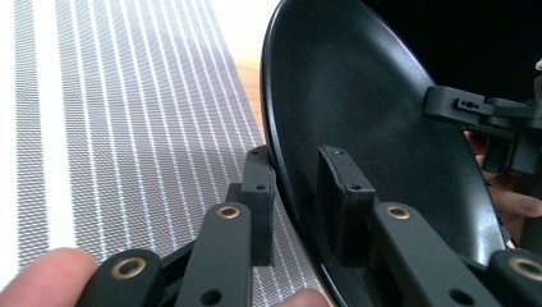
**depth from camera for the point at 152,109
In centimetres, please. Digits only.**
20.9

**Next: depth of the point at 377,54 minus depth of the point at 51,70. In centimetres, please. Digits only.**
3.5

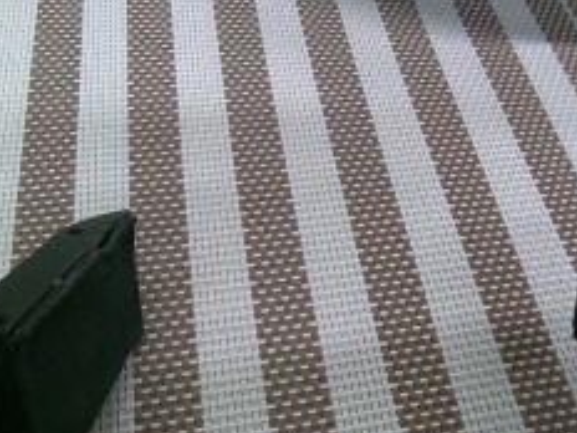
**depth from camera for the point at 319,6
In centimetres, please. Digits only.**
15.0

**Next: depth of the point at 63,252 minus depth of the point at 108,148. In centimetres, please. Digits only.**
-4.5

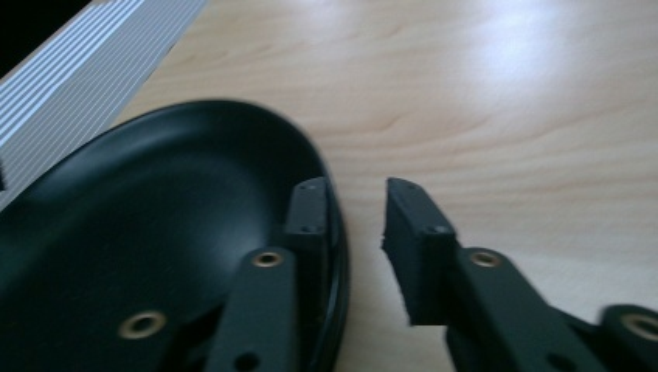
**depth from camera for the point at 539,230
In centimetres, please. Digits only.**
14.5

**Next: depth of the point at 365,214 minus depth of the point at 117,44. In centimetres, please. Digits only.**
-26.1

